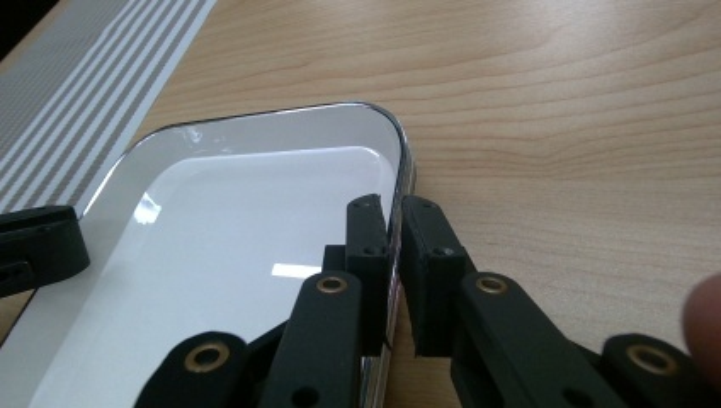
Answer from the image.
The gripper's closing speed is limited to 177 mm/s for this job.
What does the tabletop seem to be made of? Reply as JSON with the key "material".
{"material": "wood"}
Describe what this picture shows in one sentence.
Black gripper fingers close around the rim of a shiny white tray on a wooden surface, with a striped grey and white mat at the upper left.
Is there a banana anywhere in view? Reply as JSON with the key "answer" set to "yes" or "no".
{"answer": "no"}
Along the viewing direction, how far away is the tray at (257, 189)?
approximately 6.8 inches
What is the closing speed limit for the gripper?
177 mm/s
